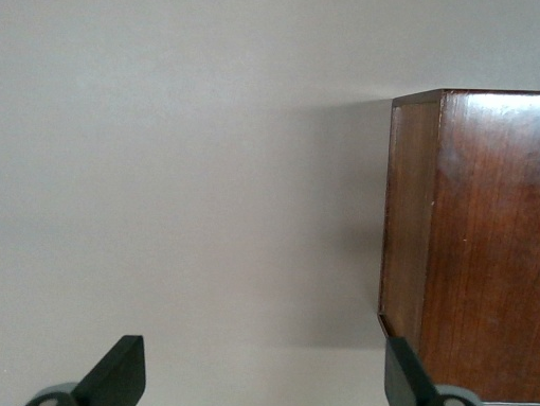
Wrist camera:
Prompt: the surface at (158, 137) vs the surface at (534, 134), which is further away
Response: Between the surface at (158, 137) and the surface at (534, 134), the greater distance from the camera belongs to the surface at (158, 137).

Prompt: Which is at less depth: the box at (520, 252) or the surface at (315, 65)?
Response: Between the box at (520, 252) and the surface at (315, 65), the one closer to the camera is the box at (520, 252).

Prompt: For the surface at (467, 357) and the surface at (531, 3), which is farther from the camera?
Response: Measured from the camera, the farther of the surface at (467, 357) and the surface at (531, 3) is the surface at (531, 3).

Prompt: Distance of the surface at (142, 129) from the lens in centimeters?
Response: The surface at (142, 129) lies at roughly 62.9 cm from the camera.

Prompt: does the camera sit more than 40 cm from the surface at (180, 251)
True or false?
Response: true

